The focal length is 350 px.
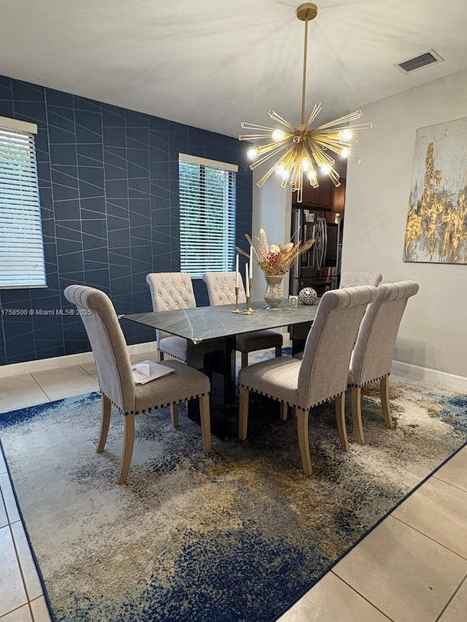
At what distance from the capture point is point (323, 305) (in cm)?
170

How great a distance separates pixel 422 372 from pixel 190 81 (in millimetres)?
3565

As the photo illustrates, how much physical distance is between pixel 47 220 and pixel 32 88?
1.21 m

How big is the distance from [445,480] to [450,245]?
2158 millimetres

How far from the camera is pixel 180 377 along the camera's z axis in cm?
206

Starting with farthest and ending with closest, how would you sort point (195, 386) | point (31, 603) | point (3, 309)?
point (3, 309)
point (195, 386)
point (31, 603)

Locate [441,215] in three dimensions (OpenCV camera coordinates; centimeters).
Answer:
(193, -89, 324)

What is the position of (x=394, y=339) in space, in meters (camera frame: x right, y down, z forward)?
(1.10, 0.20, 2.39)

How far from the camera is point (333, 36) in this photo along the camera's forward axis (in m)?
2.52

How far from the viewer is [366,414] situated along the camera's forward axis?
271cm

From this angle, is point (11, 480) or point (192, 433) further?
point (192, 433)

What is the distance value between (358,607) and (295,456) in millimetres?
915

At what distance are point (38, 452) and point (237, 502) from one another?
131 cm

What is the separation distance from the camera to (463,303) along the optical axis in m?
3.17

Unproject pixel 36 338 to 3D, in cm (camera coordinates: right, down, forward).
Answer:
(-204, 28, 365)

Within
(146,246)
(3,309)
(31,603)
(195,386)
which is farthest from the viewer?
(146,246)

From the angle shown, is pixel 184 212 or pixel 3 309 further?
pixel 184 212

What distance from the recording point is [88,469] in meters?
2.00

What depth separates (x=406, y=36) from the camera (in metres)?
2.50

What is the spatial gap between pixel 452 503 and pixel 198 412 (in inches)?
61.5

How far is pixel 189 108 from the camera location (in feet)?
12.6

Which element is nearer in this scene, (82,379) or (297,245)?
(297,245)

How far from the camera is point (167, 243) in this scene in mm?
4447
